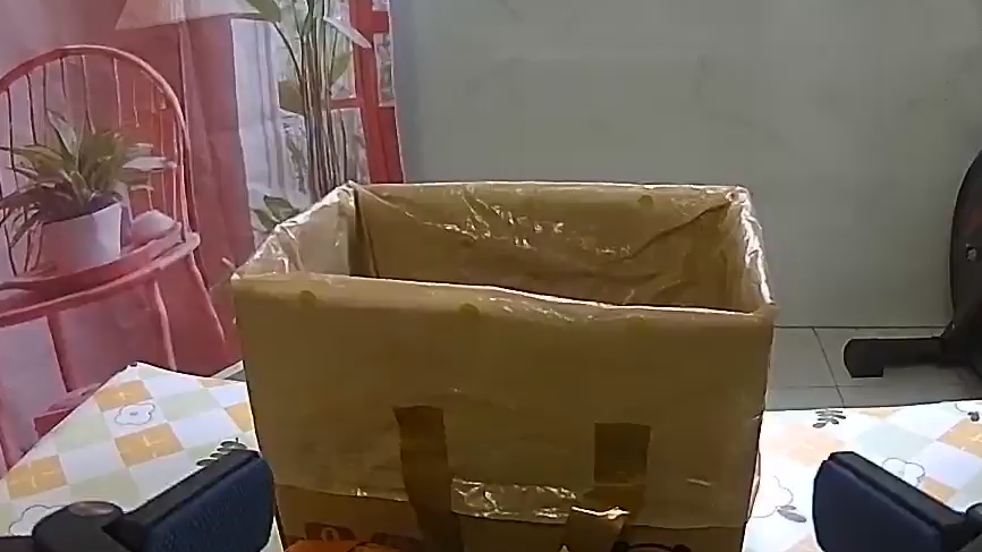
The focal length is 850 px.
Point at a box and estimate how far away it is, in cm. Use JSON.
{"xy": [502, 376], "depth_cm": 44.4}
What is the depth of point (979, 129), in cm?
169.8
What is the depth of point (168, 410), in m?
0.693
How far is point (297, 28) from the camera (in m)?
1.537
